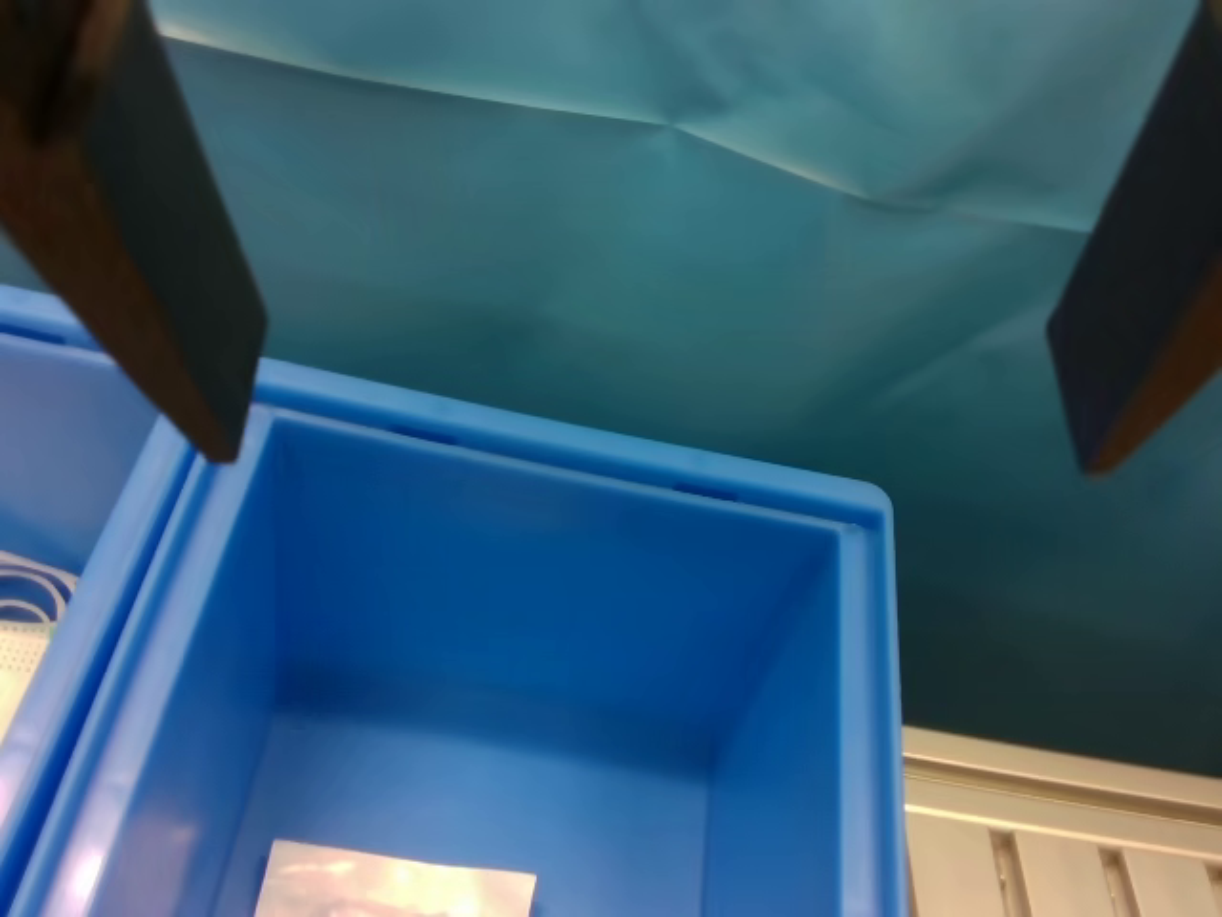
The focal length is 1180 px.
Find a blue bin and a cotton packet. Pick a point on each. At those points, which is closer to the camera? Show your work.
Blue bin: pixel (802, 631), depth ≈ 28.8 cm
Cotton packet: pixel (390, 881), depth ≈ 32.8 cm
Comparison: 28.8 < 32.8
Closer to the camera: blue bin
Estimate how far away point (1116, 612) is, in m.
0.533
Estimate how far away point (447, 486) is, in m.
0.276
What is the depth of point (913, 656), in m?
0.572
